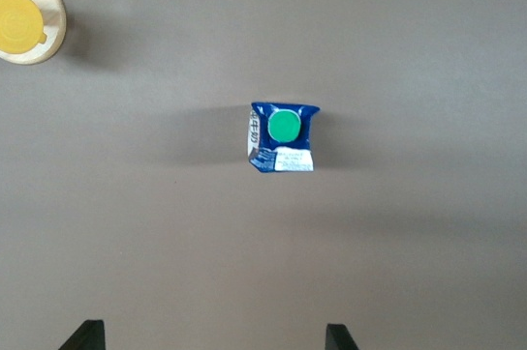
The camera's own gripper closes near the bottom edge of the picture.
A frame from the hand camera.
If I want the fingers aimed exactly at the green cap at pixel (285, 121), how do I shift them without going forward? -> Right by 0.056 m and up by 0.125 m.
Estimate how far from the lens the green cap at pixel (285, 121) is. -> 0.379 m.
